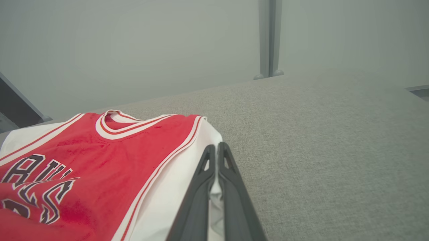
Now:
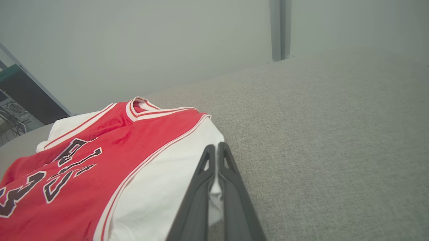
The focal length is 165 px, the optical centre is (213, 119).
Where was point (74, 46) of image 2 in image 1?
[50, 46]
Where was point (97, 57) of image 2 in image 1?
[75, 59]
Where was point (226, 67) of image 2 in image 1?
[213, 78]
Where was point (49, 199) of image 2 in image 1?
out of view
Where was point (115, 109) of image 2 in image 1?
[80, 124]
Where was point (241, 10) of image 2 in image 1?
[231, 22]
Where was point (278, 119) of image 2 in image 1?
[260, 151]
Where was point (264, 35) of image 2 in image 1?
[253, 49]
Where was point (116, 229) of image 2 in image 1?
out of view
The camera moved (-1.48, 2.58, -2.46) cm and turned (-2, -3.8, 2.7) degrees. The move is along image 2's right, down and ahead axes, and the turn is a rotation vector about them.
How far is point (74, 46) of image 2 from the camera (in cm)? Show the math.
Match in image 1: (50, 46)
Lens distortion: too large to triangulate
Depth by eye ~ 53.9 cm
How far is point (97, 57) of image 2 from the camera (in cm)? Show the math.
Match in image 1: (75, 59)
Lens distortion: small
With the camera's turn undone = (75, 59) rotated by (2, 3.8, -2.7) degrees = (88, 62)
Shift in x = 88 - 97 = -9 px, too small to triangulate
Depth by eye ~ 57.0 cm
